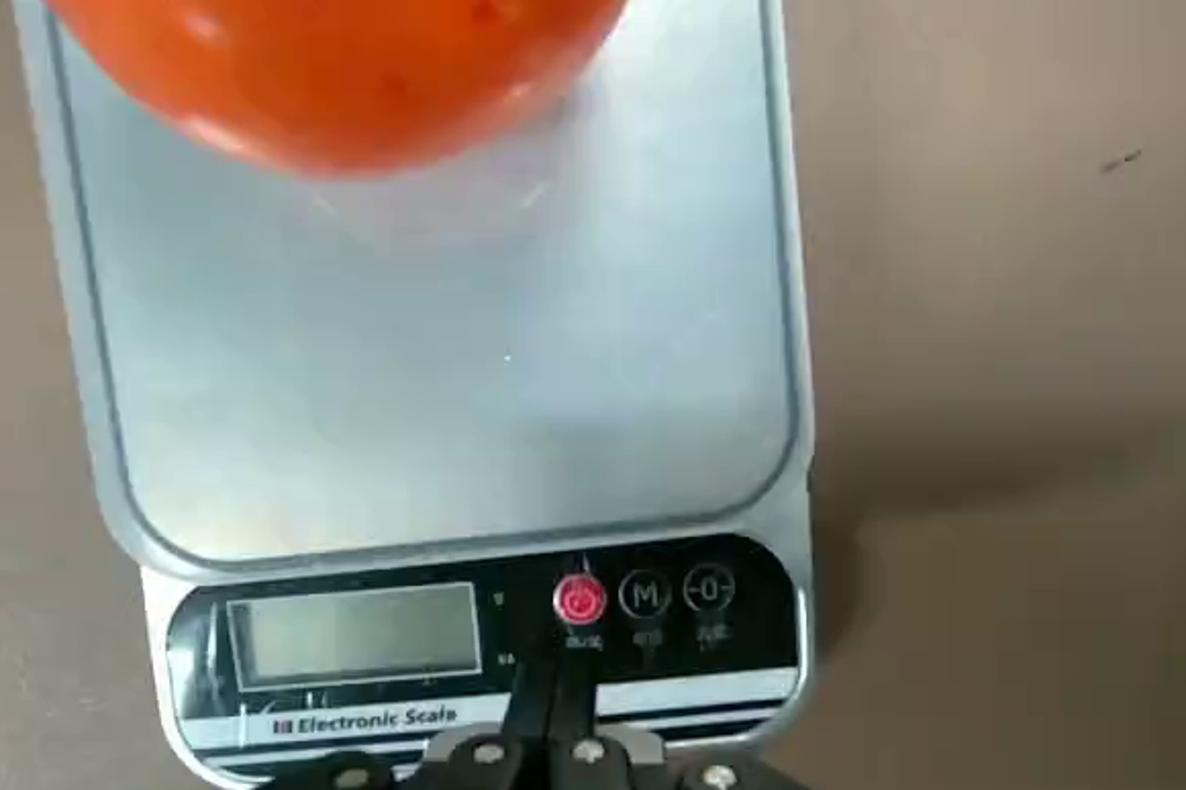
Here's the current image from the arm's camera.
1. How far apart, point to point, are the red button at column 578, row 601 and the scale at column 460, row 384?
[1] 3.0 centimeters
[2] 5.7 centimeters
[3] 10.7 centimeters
2
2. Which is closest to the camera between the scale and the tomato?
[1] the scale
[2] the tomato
2
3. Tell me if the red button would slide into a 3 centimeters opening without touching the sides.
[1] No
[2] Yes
2
